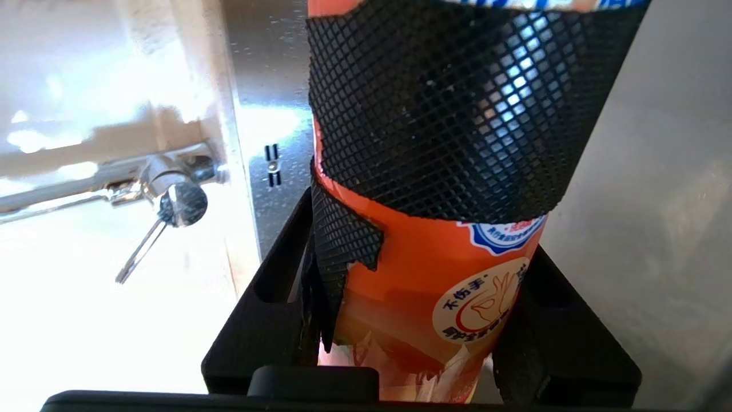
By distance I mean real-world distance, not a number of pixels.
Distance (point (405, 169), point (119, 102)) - 41.3 centimeters
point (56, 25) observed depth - 32.0 centimeters
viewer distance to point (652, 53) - 26.6 centimeters
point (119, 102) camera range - 37.2 centimeters
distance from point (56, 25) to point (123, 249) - 24.6 centimeters
